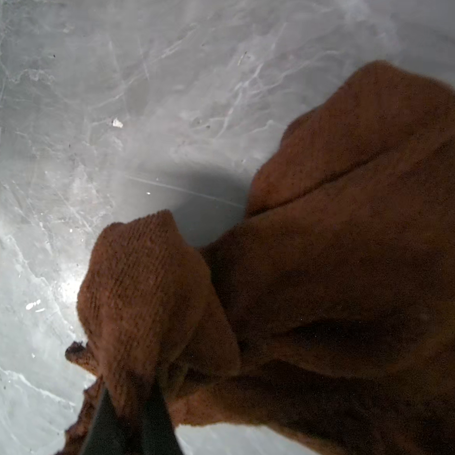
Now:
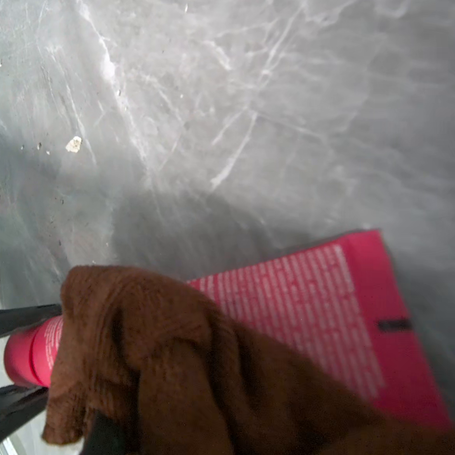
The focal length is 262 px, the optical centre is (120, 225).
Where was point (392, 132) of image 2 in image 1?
[42, 133]
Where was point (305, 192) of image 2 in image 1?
[23, 166]
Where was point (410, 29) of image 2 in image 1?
[38, 90]
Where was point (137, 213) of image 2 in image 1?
out of view
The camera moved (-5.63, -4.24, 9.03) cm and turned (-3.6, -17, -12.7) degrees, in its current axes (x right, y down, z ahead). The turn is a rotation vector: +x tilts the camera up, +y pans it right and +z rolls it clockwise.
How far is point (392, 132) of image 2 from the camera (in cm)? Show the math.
In image 1: (42, 133)
Lens distortion: small, but non-square pixels can throw off triangulation
Depth by eye ≈ 6.7 cm
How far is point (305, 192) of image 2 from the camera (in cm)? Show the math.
In image 1: (23, 166)
Lens distortion: small
With the camera's turn undone = (23, 166) rotated by (3.6, 17, 12.7) degrees = (120, 141)
Parallax in x = 120 − 305 = -185 px
Pixels from centre = 120 − 120 = 0 px
Depth = (focal length × move right − pixels from centre × move ahead) ÷ parallax = (262 × (-5.63) − 0 × 9.03) ÷ (-185) = (-1475.06 − 0) ÷ (-185) = -1475.06 ÷ (-185) = 8.0 cm
